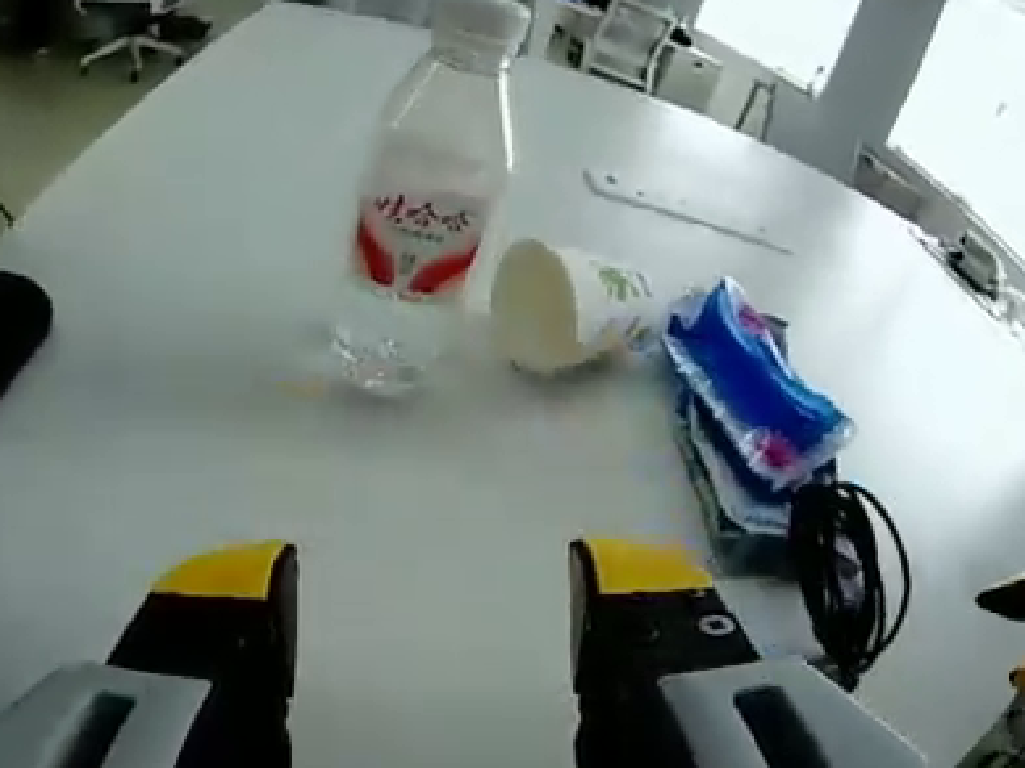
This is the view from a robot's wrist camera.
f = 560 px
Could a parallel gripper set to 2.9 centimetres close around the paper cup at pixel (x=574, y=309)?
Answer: No
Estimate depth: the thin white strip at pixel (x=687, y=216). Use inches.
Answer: Around 21.6 inches.
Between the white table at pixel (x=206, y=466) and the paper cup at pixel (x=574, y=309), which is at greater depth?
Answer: It would be the paper cup.
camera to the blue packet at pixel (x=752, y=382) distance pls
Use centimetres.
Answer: Looks like 28.5 centimetres.
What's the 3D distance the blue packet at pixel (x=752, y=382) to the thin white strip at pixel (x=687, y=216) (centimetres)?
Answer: The distance is about 30.9 centimetres.
